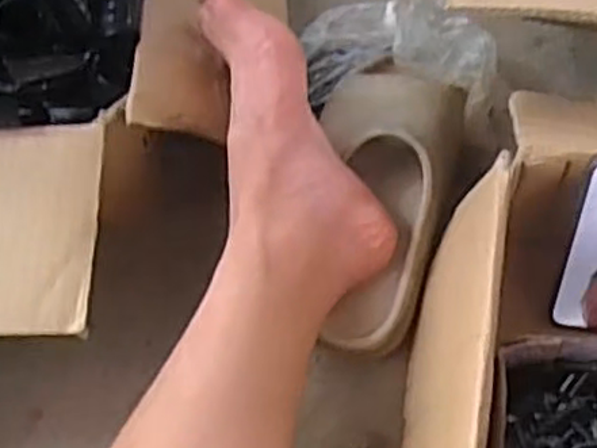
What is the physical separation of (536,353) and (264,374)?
163 mm

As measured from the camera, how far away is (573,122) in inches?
22.60

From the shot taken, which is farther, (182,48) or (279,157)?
(182,48)

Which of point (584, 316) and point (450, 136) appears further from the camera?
point (450, 136)

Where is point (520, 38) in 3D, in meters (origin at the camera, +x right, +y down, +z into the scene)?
(0.196, -0.164, 0.734)

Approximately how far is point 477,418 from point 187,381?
16.2 cm

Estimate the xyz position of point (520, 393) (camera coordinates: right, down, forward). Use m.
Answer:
(0.132, 0.100, 0.500)

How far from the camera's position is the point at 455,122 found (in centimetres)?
64.3

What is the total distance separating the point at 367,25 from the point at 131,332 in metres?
0.31

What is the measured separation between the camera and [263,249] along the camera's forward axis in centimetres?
53.9

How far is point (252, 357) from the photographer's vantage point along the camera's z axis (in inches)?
19.80

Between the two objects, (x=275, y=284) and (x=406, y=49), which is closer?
(x=275, y=284)

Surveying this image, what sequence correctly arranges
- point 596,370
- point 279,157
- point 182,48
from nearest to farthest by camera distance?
point 596,370 < point 279,157 < point 182,48

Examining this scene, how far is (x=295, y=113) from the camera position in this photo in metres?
0.56

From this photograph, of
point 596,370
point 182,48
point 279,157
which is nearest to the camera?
point 596,370

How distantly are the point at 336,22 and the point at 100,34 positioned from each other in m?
0.21

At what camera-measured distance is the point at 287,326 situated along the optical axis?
525mm

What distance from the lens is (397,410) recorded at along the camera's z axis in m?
0.59

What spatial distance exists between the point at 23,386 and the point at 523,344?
345 millimetres

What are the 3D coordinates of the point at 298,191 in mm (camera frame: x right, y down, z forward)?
(0, -21, 552)

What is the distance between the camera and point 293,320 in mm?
529

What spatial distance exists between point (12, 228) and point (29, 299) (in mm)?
48

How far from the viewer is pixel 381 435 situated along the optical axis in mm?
588
